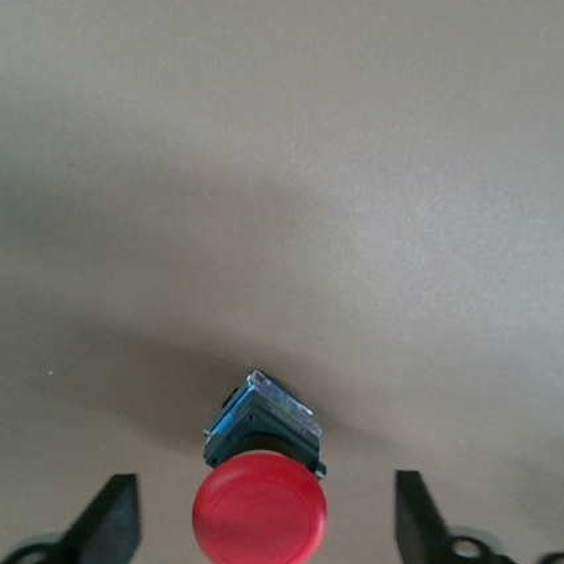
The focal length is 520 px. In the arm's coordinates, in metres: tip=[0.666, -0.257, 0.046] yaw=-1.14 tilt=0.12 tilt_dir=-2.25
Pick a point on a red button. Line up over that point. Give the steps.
Red button: at (260, 514)
Where the gripper would land: (268, 490)
Gap right in the image ~ -0.002 m
Gap up in the image ~ 0.006 m, ignoring height (the point only appears below the landing spot because of the viewpoint)
Image right, in the arm's axes = (cos(yaw), sin(yaw)) = (cos(-1.14), sin(-1.14)) = (0.418, -0.909)
Image up, in the arm's axes = (-sin(yaw), cos(yaw)) = (0.909, 0.418)
Move = gap right * image right + gap up * image up = -0.002 * (0.418, -0.909) + 0.006 * (0.909, 0.418) = (0.005, 0.004) m
Target = tip + move = (0.666, -0.257) + (0.005, 0.004) = (0.671, -0.253) m
Length of the move = sqrt(0.005**2 + 0.004**2) = 0.006 m
Lined up to begin with (within 0.02 m)? 0.006 < 0.02, so yes
